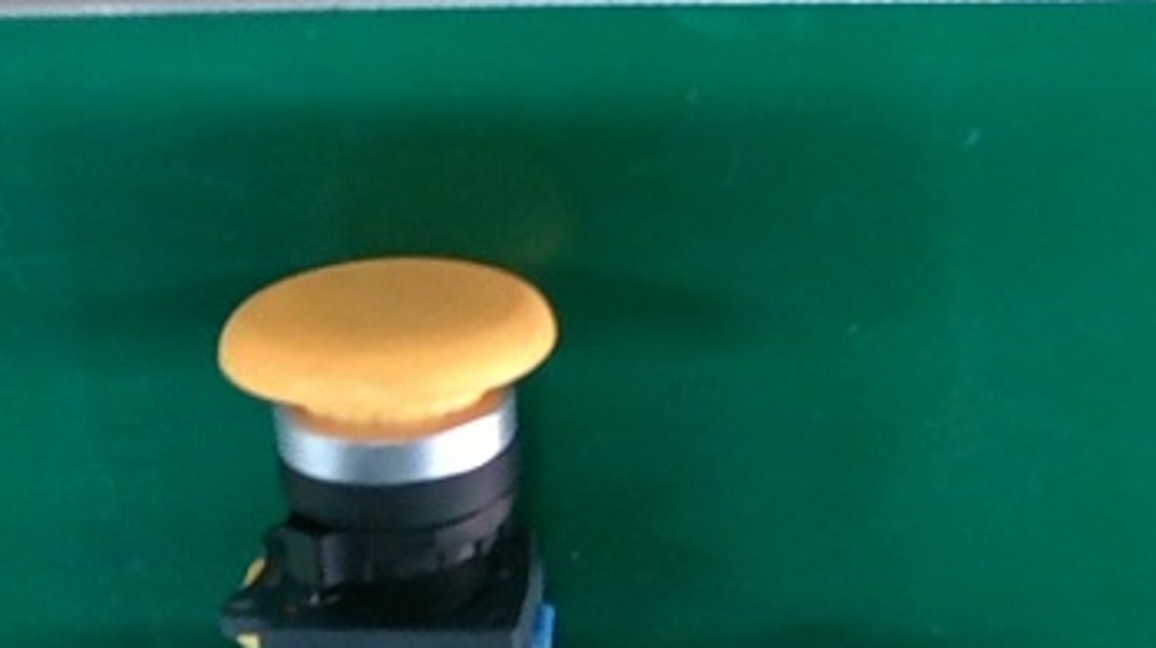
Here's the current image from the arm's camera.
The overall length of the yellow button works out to 39 mm.
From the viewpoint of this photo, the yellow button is 148 mm away.
